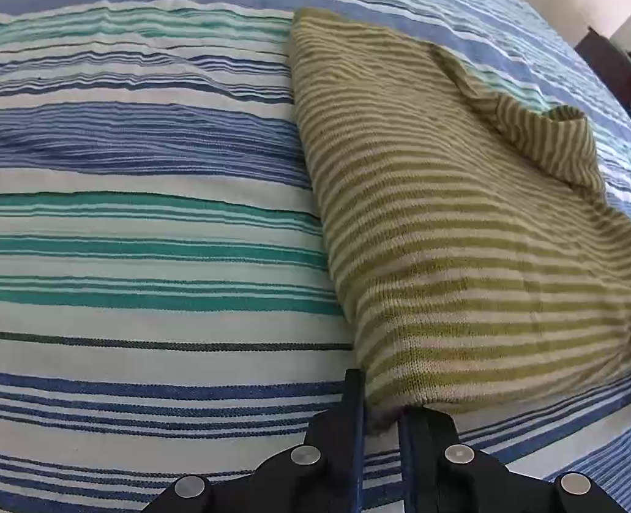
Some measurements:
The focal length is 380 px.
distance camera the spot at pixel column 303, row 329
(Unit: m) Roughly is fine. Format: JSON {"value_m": 0.13}
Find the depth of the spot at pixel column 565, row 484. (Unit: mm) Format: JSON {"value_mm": 54}
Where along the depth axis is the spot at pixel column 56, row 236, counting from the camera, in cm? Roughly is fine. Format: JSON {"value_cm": 12}
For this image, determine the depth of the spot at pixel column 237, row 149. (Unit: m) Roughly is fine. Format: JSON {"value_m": 0.16}
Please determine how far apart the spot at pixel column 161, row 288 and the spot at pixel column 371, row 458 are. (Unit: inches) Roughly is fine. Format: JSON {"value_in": 3}
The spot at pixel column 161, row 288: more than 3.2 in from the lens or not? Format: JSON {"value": true}
